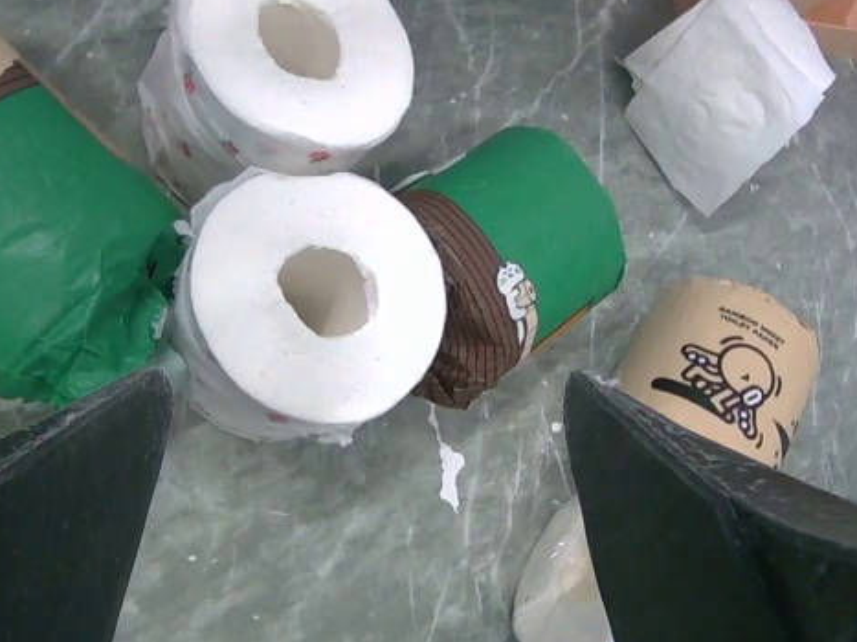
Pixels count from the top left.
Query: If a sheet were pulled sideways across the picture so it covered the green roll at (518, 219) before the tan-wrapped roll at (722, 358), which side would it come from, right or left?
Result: left
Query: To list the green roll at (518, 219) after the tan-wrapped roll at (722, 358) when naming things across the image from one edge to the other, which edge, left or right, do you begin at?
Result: right
